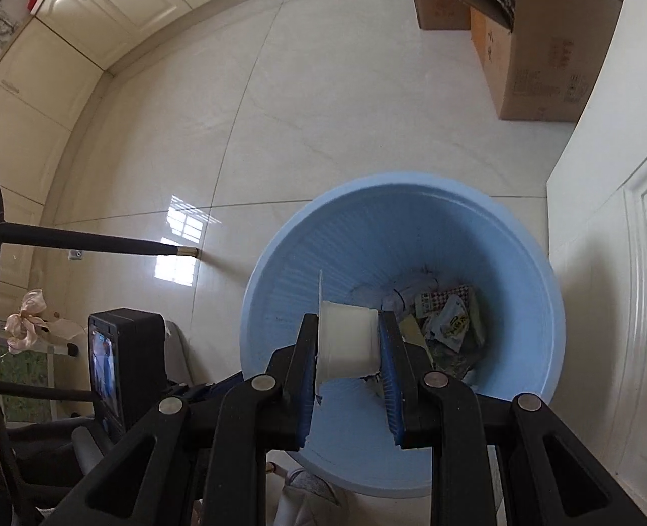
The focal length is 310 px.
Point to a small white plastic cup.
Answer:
(347, 337)

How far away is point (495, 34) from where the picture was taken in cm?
33.5

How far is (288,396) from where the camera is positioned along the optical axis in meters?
0.07

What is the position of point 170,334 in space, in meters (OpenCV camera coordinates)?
(-0.346, 0.164, 0.628)

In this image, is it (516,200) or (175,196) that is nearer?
(516,200)

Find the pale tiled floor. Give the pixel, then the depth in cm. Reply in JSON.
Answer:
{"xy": [301, 112], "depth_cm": 63.8}

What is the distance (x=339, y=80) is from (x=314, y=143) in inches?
6.99

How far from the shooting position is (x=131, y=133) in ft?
3.10

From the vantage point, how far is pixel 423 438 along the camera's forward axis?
0.209 ft

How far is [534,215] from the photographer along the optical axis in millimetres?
426

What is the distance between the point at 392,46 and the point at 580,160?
541 mm

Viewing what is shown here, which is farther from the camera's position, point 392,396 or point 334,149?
point 334,149

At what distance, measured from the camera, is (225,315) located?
608 millimetres

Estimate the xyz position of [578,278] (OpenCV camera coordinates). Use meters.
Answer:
(0.282, 0.023, 0.258)

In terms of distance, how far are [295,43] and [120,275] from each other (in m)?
0.83

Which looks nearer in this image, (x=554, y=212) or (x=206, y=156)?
(x=554, y=212)

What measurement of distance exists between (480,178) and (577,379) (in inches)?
14.68

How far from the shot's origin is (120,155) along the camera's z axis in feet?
3.10

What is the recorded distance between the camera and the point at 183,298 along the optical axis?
0.66m

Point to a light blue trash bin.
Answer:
(402, 234)
